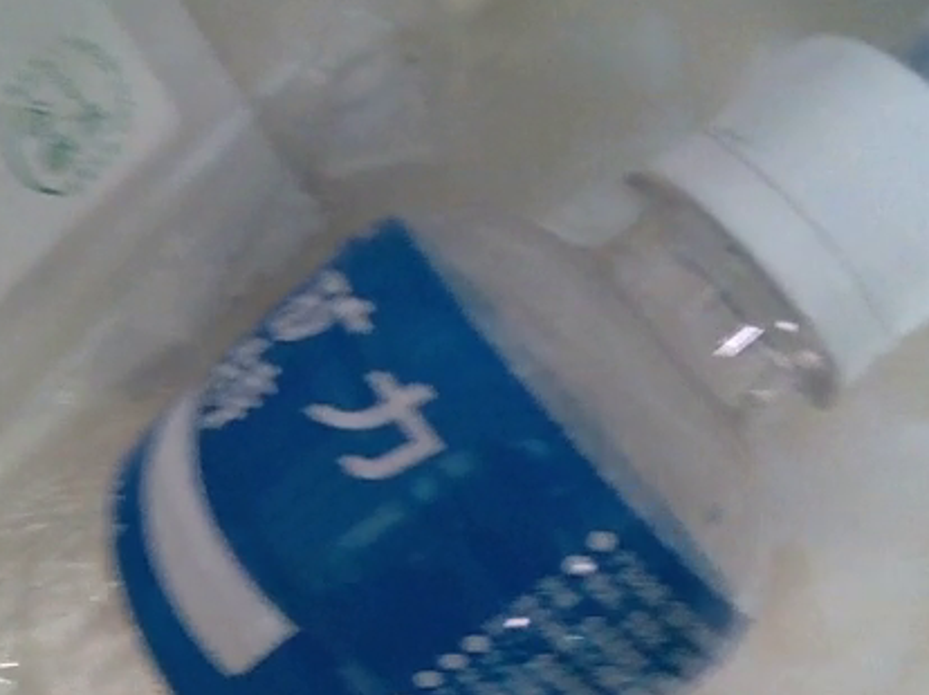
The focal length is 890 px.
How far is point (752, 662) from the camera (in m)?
0.130
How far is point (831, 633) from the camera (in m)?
0.126
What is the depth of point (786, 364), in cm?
8.7
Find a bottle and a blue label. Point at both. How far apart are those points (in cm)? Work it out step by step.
Bottle: pixel (440, 532), depth ~ 7.7 cm
Blue label: pixel (400, 604), depth ~ 7.8 cm
Difference across the image ~ 0.7 cm
Depth difference = 7.8 - 7.7 = 0.1 cm
Total distance = sqrt(difference across the image**2 + depth difference**2) = sqrt(0.7**2 + 0.1**2) = 0.7 cm
